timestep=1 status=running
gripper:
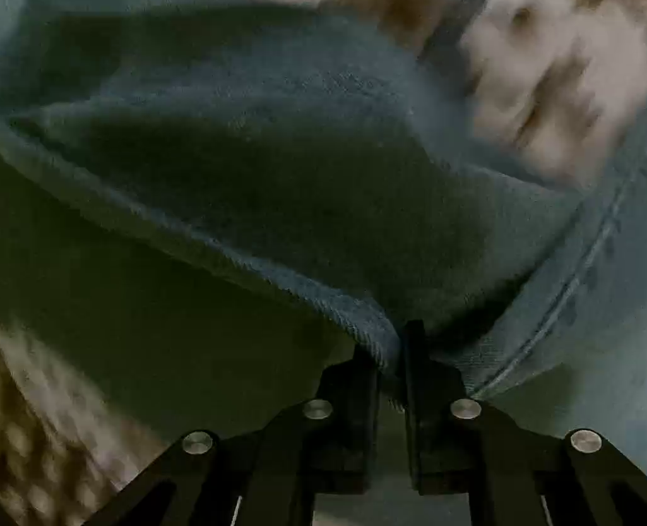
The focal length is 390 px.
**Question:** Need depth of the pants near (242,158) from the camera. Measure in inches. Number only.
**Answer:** 5.4

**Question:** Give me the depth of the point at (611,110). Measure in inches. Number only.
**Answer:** 6.0

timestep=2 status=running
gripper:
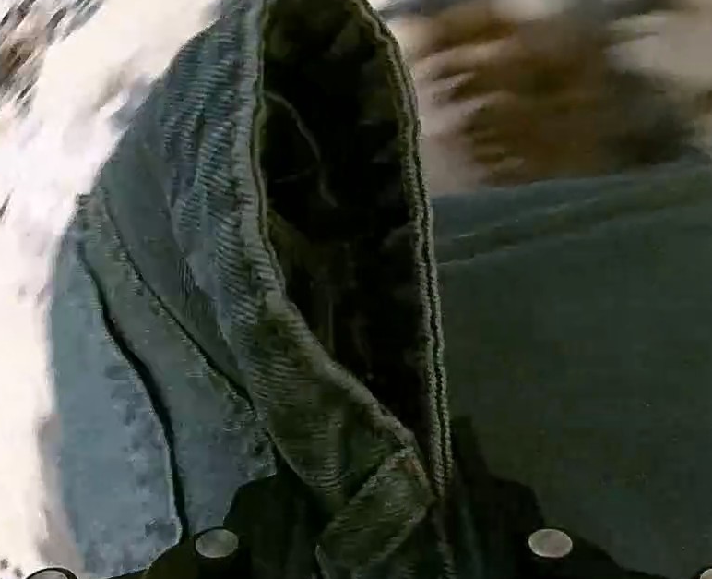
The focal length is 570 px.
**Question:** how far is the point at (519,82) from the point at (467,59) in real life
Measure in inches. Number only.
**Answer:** 1.2

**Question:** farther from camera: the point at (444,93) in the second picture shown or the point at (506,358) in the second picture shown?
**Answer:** point at (444,93) in the second picture shown

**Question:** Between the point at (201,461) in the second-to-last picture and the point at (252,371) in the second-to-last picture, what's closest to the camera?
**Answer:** point at (201,461) in the second-to-last picture

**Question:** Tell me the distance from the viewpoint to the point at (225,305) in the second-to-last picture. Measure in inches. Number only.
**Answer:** 6.4

